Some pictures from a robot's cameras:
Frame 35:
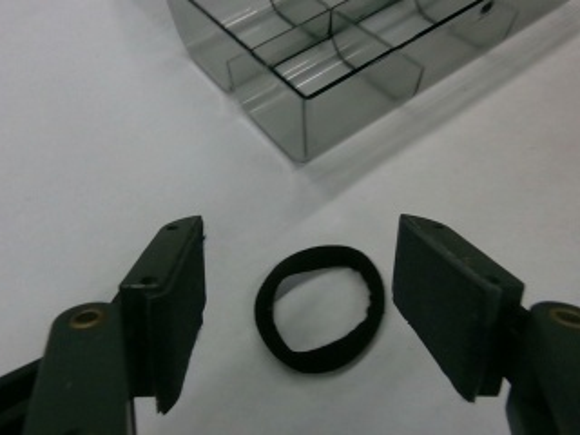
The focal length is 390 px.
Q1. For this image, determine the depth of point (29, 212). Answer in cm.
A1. 17.2 cm.

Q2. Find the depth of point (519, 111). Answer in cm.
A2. 18.9 cm.

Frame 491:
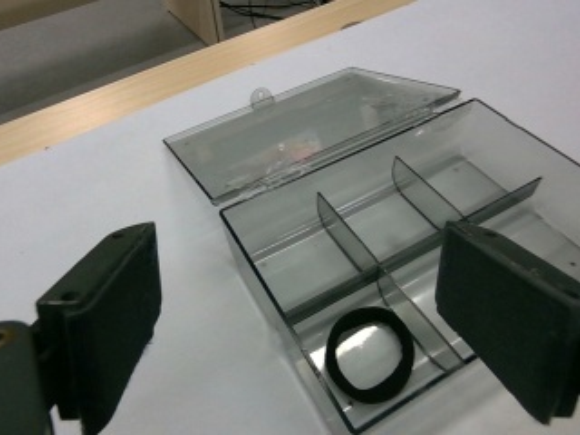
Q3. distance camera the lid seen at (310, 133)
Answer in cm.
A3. 30.9 cm.

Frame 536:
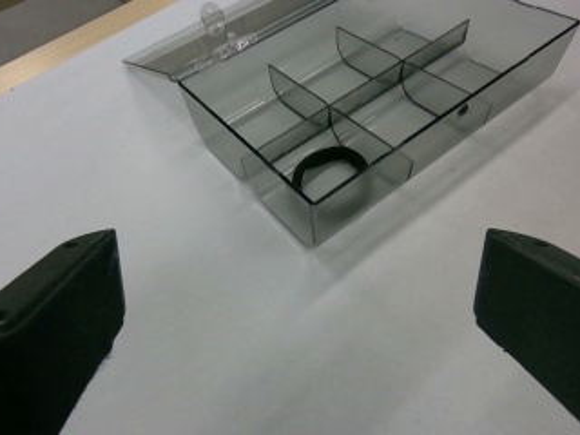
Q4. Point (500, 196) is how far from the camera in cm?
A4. 20.9 cm.

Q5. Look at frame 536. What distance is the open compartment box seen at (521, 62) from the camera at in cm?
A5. 20.0 cm.

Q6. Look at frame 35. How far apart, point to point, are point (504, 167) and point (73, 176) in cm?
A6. 19.6 cm.

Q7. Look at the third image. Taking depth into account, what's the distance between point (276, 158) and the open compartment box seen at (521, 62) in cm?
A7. 13.3 cm.

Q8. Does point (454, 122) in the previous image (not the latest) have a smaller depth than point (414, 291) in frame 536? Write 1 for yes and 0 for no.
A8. 0

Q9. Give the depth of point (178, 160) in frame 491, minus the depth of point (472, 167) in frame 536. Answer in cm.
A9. 6.8 cm.

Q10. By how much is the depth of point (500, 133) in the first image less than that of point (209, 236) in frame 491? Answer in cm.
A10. 6.9 cm.

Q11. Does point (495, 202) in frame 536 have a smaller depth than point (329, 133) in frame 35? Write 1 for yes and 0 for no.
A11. 0

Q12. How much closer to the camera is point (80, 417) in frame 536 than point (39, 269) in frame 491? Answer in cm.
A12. 7.8 cm.

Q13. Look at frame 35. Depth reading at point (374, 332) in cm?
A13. 13.7 cm.

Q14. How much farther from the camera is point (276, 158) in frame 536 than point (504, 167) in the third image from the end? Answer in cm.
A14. 5.8 cm.

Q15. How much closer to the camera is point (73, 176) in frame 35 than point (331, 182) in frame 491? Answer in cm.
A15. 6.3 cm.

